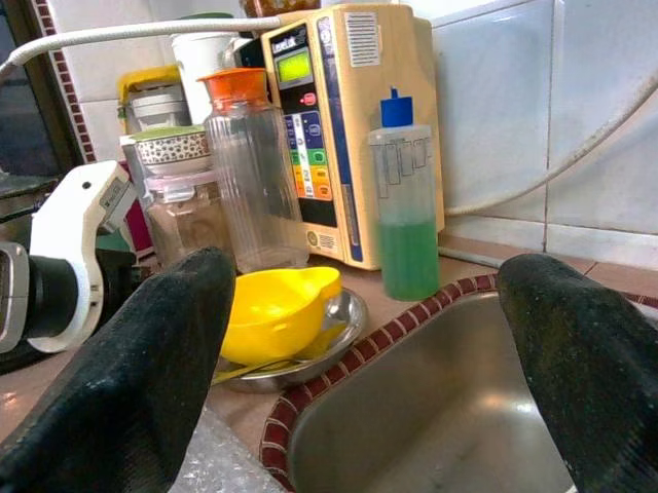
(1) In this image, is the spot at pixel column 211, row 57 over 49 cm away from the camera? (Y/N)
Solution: Y
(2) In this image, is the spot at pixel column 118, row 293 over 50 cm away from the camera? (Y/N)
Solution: N
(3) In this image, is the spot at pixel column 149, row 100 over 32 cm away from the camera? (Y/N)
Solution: Y
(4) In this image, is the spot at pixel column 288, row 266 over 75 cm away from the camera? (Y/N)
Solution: N
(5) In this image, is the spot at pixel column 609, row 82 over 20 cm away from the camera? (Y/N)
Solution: Y
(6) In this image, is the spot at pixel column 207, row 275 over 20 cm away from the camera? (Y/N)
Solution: N
